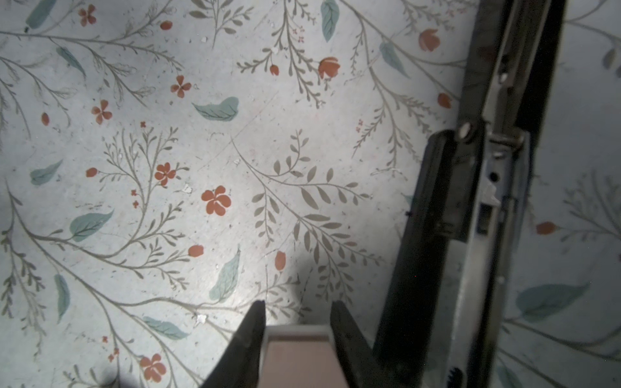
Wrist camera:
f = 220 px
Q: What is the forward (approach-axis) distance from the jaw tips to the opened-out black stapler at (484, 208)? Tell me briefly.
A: Approx. 0.007 metres.
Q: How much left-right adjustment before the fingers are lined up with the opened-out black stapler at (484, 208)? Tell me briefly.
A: From here, 0.070 metres right.
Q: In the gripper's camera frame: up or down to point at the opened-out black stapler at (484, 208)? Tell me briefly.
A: It has to go up to point at the opened-out black stapler at (484, 208).
